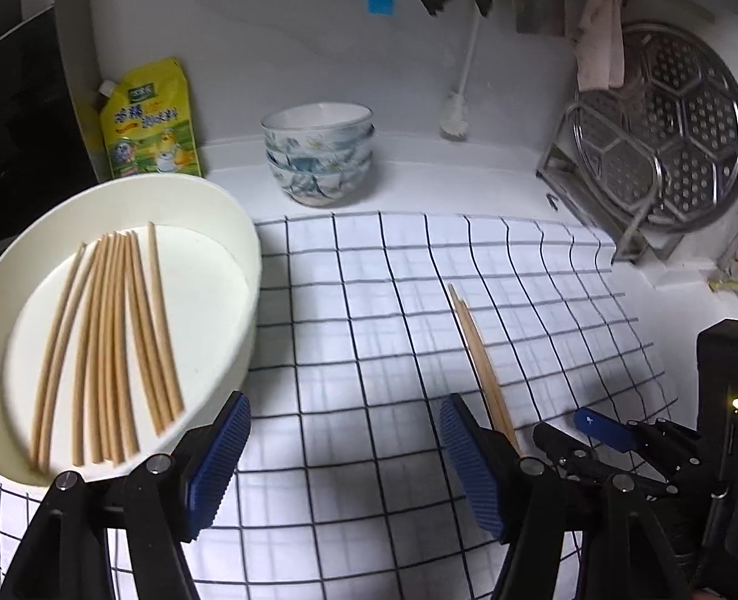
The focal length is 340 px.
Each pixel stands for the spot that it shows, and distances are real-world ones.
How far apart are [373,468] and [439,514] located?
2.23 inches

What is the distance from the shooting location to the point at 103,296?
0.753 ft

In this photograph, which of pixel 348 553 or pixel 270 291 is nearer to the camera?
pixel 348 553

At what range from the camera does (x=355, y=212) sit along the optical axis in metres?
0.339

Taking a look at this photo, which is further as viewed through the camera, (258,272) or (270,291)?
(270,291)

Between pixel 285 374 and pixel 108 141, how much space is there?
38.0 cm

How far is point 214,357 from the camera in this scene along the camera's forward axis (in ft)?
0.719

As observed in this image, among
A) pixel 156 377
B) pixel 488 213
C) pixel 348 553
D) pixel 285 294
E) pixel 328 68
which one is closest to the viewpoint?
pixel 348 553

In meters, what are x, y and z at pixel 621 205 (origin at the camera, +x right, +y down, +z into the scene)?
(0.355, -0.133, 0.366)

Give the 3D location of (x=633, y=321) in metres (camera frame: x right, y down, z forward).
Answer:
(0.327, 0.024, 0.326)

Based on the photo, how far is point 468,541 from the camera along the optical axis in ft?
0.591

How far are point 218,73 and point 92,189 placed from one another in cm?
20.7

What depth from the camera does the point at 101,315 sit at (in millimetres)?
219

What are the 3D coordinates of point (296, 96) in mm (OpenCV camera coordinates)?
(-88, -261, 373)

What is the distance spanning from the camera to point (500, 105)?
428mm

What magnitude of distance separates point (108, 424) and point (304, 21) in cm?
44.5

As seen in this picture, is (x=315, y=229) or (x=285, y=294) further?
(x=315, y=229)

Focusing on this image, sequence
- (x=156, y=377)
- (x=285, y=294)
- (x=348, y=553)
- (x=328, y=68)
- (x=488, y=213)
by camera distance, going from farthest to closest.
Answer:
(x=488, y=213) → (x=328, y=68) → (x=285, y=294) → (x=156, y=377) → (x=348, y=553)

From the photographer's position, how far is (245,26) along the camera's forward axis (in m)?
0.284

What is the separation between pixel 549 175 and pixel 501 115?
133 mm

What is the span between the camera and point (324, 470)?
20.3 cm

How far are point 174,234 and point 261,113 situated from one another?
206 millimetres

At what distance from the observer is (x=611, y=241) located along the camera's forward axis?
36.5 cm
